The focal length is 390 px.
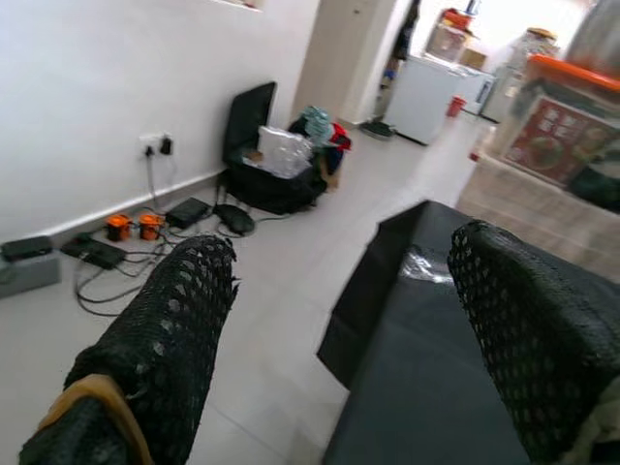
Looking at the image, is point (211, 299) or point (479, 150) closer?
point (211, 299)

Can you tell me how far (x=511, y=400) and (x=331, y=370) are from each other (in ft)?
2.741

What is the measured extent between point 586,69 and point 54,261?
4.590 feet

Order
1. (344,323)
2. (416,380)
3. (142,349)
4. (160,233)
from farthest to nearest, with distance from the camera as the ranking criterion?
1. (160,233)
2. (344,323)
3. (416,380)
4. (142,349)

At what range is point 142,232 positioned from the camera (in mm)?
1303

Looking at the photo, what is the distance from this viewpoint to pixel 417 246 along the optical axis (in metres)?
0.479

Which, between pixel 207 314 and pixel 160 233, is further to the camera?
pixel 160 233

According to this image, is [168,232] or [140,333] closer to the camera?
[140,333]

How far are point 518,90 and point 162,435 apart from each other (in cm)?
109.3

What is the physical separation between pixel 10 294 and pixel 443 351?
109.3cm

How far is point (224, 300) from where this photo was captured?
9.1 centimetres

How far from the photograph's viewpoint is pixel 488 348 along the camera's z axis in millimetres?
82

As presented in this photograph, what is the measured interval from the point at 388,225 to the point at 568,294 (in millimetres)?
615

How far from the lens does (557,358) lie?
0.063 meters

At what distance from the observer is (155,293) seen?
0.234ft

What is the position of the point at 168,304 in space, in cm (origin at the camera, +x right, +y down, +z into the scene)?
(-2.5, 1.3, 6.9)

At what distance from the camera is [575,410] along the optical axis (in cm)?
6.0

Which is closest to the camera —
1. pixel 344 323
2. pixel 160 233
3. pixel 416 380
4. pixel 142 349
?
pixel 142 349

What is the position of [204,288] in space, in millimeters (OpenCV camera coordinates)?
(-22, 12, 81)

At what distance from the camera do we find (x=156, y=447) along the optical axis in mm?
63

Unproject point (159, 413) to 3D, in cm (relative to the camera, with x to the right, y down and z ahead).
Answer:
(-2.4, 2.9, 6.2)

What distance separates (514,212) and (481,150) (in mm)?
179

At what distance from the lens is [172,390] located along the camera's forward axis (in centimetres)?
6.3
